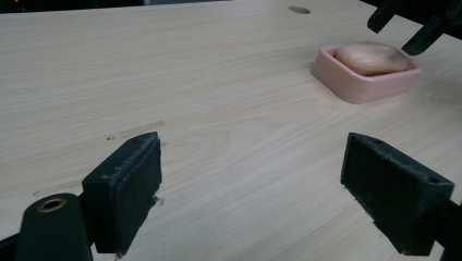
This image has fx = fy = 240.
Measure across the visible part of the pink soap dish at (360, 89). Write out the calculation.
True size ≈ 13.1 cm
Opposite edges: (311, 68), (411, 87)
Size in pixels = sqrt((411 - 311)^2 + (87 - 68)^2) = 102 px
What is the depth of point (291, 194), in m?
0.187
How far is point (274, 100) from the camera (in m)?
0.271
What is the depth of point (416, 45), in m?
0.257
